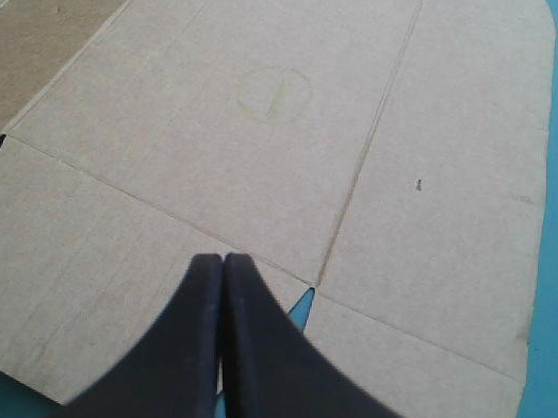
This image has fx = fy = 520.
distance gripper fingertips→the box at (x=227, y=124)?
0.210 m

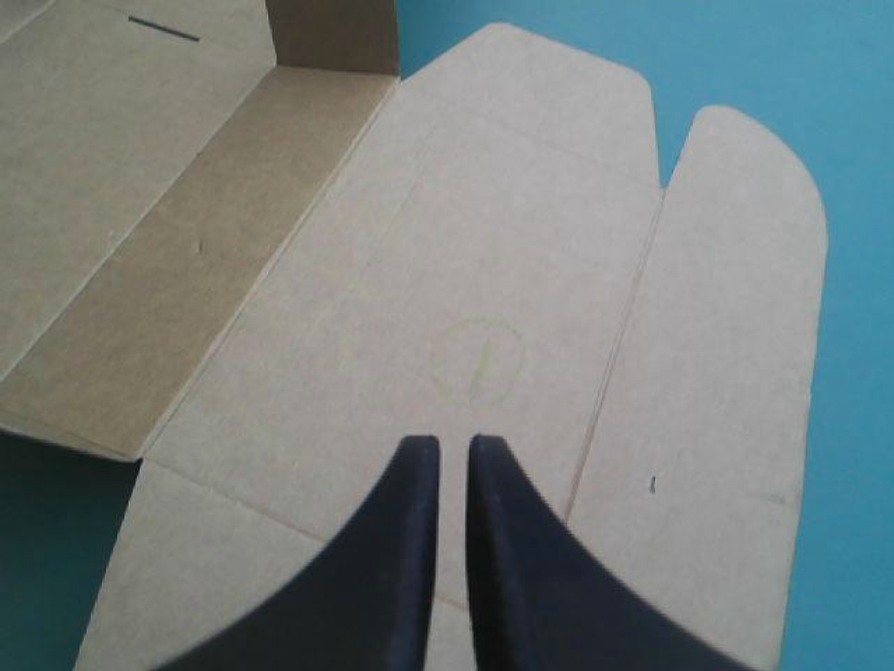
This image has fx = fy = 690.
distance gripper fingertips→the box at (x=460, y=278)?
0.275 m

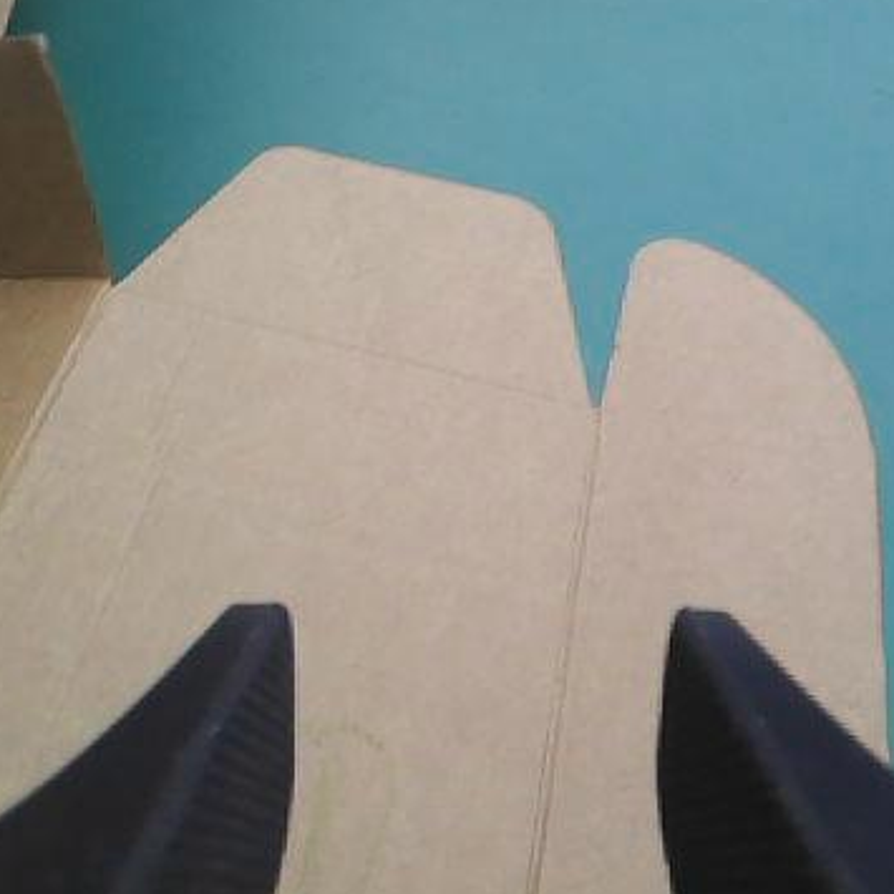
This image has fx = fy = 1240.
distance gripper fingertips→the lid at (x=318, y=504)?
0.309 m

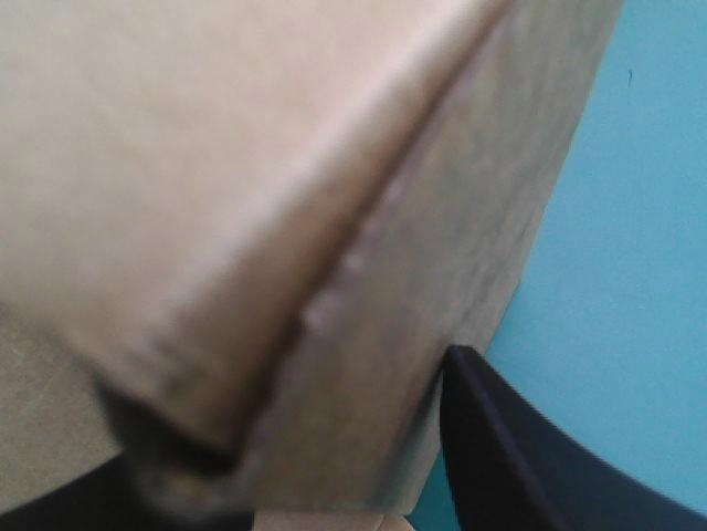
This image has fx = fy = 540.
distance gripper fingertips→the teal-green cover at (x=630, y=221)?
0.157 m

